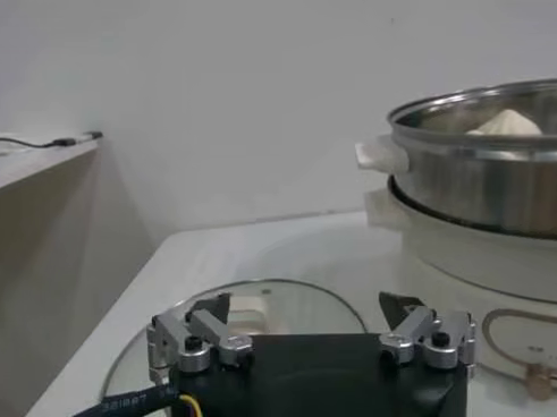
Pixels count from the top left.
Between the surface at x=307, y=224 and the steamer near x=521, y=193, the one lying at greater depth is the surface at x=307, y=224.
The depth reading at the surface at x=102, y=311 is 34 in.
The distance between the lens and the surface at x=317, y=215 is 29 in.
